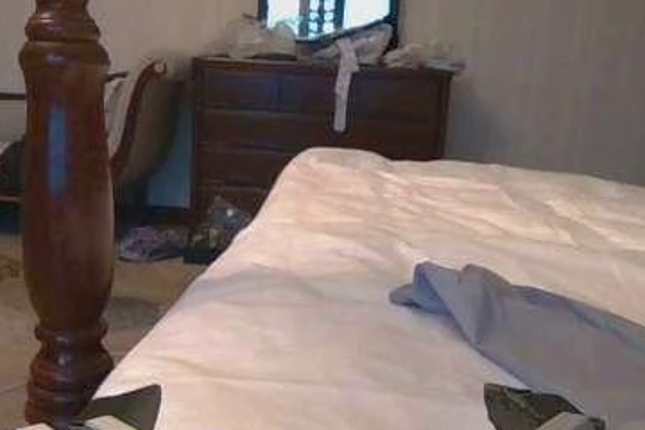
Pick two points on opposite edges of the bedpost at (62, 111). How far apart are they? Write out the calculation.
Physical size ≈ 7.4 cm
Opposite edges: (26, 112), (102, 110)
Size in pixels = √((102 - 26)² + (112 - 110)²) = 76 px
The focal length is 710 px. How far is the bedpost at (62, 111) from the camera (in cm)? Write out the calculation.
Depth = focal length × physical size / size in pixels = 710 × 7.4 / 76 = 69.1 cm
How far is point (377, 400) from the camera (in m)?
0.411
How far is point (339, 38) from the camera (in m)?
3.170
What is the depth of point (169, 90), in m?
3.247
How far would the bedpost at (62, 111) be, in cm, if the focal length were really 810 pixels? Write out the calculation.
Depth = focal length × physical size / size in pixels = 810 × 7.4 / 76 = 78.9 cm
